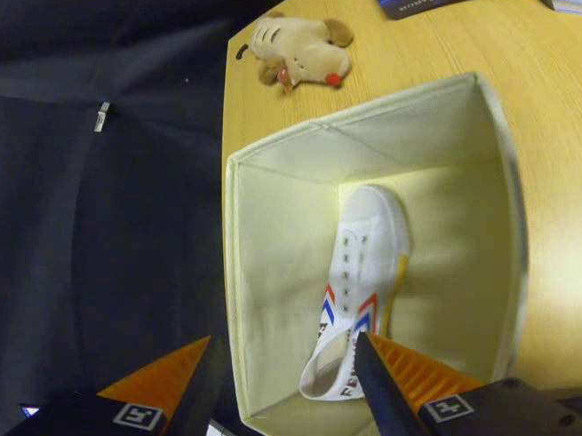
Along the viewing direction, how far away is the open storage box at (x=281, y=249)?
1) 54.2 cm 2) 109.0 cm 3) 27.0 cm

3)

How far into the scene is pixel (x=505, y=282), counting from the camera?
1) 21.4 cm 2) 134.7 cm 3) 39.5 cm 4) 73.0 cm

1)

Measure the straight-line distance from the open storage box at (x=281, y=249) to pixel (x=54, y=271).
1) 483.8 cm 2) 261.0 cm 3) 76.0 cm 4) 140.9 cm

3)

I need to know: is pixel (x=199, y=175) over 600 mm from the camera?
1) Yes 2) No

1)

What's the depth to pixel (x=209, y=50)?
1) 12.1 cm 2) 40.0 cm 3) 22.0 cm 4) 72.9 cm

4)

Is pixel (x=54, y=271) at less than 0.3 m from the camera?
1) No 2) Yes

1)

